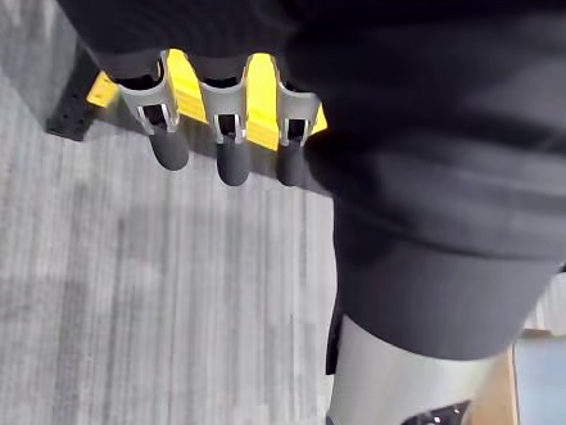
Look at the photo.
closest to lens, the surface at (14, 100) or the surface at (126, 43) - the surface at (126, 43)
farther from camera (the surface at (161, 317) vs the surface at (508, 206)) - the surface at (161, 317)
the surface at (226, 49) z distance from camera - 9.2 cm
real distance the surface at (226, 49) to the surface at (508, 206) - 6.9 cm
more distant of the surface at (112, 405) / the surface at (257, 272) - the surface at (257, 272)
the surface at (126, 43) to the surface at (257, 272) dist - 66.7 cm
real distance the surface at (161, 317) to the surface at (112, 405) - 13.3 cm
